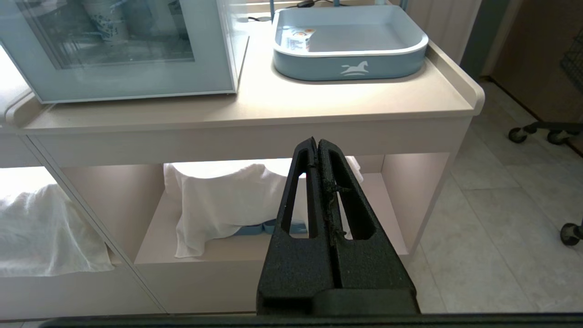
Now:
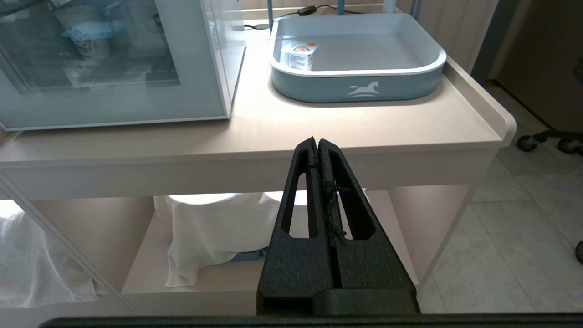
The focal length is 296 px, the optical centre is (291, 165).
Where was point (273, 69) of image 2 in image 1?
[275, 52]
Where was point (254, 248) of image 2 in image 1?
[257, 222]
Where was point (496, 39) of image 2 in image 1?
[489, 36]
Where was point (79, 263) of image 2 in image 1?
[98, 231]
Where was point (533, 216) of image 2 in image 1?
[521, 202]
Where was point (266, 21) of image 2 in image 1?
[267, 14]
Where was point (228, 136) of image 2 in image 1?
[235, 107]
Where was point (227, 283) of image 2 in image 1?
[232, 254]
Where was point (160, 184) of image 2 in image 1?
[176, 150]
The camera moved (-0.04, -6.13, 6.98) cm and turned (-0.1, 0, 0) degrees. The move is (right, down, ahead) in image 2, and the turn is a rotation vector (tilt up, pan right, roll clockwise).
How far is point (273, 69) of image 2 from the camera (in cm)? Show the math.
Same point in image 1: (275, 52)
Lens distortion: small
Without the rotation = (275, 52) rotated by (0.1, 0, 0) degrees = (275, 51)
Shift in y = 51 − 69 = -18 px
Pixels from centre = 51 − 165 = -114 px
Depth = (focal length × move down − pixels from centre × move ahead) ÷ shift = (296 × (-6.13) − (-114) × 6.98) ÷ (-18) = (-1814.48 − (-795.72)) ÷ (-18) = -1018.76 ÷ (-18) = 56.6 cm
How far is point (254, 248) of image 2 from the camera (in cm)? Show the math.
Same point in image 1: (257, 222)
Lens distortion: small
Without the rotation = (257, 222) rotated by (0.1, 0, 0) degrees = (257, 221)
Shift in y = 221 − 248 = -27 px
Pixels from centre = 221 − 165 = 56 px
Depth = (focal length × move down − pixels from centre × move ahead) ÷ shift = (296 × (-6.13) − 56 × 6.98) ÷ (-27) = (-1814.48 − 390.88) ÷ (-27) = -2205.36 ÷ (-27) = 81.7 cm
